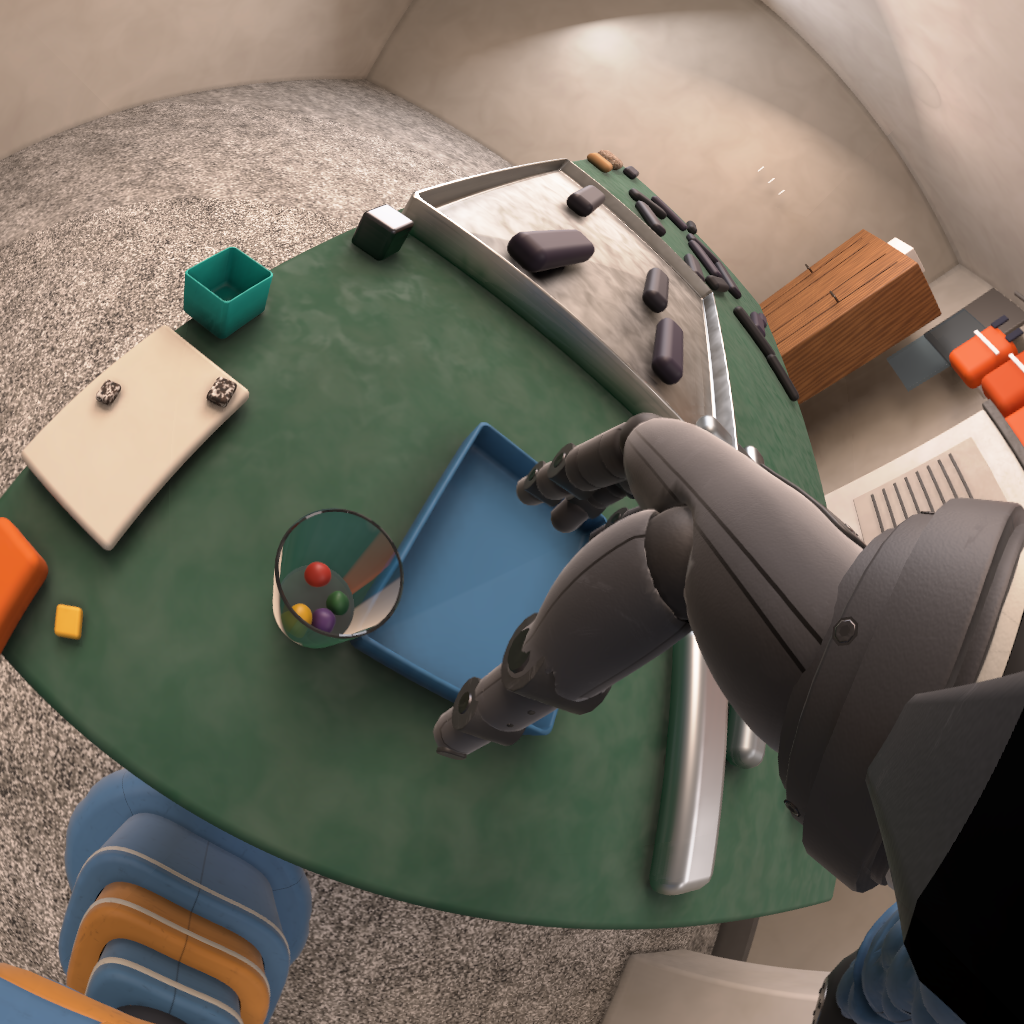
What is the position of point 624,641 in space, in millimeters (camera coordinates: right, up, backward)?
(24, -27, -87)

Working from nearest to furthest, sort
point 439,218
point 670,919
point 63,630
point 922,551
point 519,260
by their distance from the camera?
point 922,551, point 63,630, point 670,919, point 439,218, point 519,260

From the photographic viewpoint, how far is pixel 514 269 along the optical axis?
50.1 cm

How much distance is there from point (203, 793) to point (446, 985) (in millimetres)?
1298

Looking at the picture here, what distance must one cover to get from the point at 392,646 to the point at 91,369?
1.409 metres

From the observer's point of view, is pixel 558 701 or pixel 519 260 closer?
pixel 558 701

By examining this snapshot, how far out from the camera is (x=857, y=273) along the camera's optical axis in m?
2.159

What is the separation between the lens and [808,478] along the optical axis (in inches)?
46.09

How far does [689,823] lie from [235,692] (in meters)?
0.402

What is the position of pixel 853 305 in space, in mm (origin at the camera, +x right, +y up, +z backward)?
(2310, 1397, -2081)

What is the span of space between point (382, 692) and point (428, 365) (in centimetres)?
31.0

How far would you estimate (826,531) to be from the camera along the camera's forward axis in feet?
0.202

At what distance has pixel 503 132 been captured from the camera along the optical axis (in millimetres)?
3092

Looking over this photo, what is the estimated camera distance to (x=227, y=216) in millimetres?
1306

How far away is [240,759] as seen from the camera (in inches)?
7.94

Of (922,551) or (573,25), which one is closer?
(922,551)

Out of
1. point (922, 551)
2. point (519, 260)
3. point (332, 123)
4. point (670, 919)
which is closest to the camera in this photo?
point (922, 551)

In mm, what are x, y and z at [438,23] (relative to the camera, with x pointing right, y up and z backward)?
(-703, 4674, -2222)

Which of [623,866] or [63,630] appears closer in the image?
[63,630]

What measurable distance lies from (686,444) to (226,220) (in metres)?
2.140

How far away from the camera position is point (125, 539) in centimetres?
20.7

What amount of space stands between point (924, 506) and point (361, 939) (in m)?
2.522

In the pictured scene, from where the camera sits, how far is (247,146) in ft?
4.996
